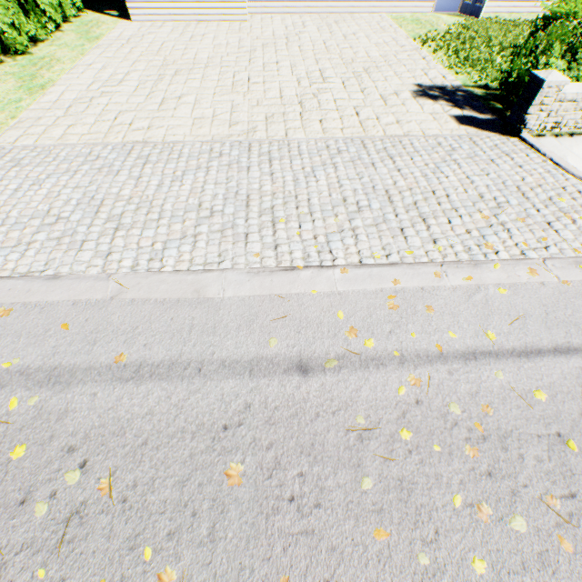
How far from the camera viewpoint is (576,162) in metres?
5.00

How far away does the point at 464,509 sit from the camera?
2.20 metres

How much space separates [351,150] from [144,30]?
9889 millimetres

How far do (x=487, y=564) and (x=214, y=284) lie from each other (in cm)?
333

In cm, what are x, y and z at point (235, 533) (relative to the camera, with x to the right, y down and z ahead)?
(-40, 176, 211)

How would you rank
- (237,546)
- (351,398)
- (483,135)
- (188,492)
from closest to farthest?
(237,546) < (188,492) < (351,398) < (483,135)

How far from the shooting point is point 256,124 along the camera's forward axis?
19.4 ft

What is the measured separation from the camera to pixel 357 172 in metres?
4.83

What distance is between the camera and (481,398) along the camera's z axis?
269cm

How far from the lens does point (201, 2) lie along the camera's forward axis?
1021 centimetres

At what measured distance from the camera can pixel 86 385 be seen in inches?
107

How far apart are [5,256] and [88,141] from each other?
2971 mm

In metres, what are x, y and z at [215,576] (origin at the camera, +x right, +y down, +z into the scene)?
(-0.51, 1.94, 1.97)

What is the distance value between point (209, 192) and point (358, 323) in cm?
300

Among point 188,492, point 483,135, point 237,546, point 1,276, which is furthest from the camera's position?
point 483,135

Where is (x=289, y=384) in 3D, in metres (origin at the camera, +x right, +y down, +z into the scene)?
(-0.01, 0.88, 2.76)

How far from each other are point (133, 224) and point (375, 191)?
11.6 ft

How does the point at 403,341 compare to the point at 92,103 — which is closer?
the point at 403,341

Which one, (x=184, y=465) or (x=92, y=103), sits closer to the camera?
(x=184, y=465)

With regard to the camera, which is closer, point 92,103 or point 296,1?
point 92,103

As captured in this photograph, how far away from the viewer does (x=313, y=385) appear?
2752 mm

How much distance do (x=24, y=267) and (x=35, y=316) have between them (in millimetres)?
849

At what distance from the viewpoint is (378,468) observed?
7.73ft
